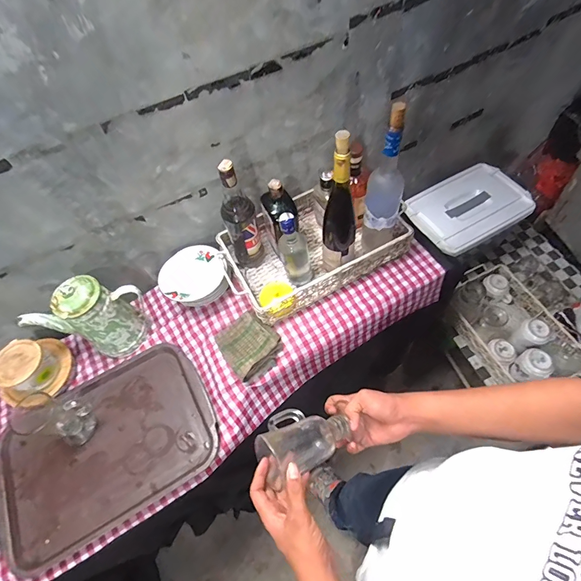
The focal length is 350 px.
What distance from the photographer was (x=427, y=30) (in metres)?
0.755

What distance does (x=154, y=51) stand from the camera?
0.551 meters

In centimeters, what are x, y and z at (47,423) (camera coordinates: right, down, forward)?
(-48.4, 26.5, 70.9)

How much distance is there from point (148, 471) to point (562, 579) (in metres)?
0.708

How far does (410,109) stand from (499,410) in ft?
2.664

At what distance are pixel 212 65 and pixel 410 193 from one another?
0.805 meters

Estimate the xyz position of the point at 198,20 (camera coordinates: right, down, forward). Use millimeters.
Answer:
(-140, -416, 544)

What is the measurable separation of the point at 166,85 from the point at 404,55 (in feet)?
1.770

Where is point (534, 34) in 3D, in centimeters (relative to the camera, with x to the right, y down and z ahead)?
(68.9, -72.2, 96.6)

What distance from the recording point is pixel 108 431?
0.770 meters

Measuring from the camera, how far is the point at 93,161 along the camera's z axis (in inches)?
24.95

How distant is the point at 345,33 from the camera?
2.192 ft

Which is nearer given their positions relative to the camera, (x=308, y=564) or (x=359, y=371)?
(x=308, y=564)

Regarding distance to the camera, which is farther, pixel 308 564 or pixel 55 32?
pixel 55 32

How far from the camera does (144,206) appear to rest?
0.751 metres

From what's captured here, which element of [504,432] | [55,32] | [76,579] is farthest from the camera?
[76,579]

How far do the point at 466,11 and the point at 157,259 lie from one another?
910mm

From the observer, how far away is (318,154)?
34.75 inches

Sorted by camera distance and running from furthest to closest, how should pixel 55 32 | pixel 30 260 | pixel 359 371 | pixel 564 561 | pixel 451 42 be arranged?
1. pixel 359 371
2. pixel 451 42
3. pixel 30 260
4. pixel 55 32
5. pixel 564 561

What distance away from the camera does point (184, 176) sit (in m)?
0.743

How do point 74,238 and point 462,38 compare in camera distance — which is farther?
point 462,38

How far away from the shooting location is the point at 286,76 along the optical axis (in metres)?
0.672

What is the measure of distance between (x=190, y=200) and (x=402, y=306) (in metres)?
0.561
